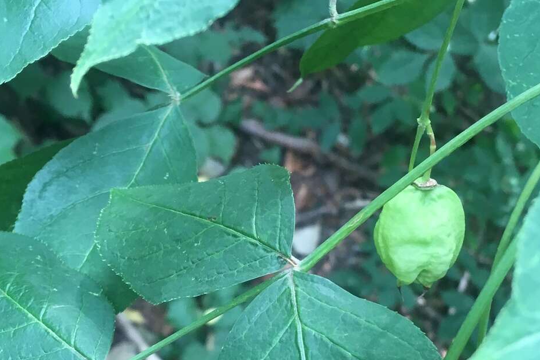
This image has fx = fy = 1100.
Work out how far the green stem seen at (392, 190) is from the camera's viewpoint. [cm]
22.0 cm.
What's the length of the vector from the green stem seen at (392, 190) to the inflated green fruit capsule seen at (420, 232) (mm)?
13 mm.
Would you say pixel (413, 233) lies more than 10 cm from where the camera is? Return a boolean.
True
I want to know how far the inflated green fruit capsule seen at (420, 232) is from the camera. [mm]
228 mm.
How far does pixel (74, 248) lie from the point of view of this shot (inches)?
9.5 in.
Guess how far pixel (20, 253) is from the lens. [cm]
22.7 cm.
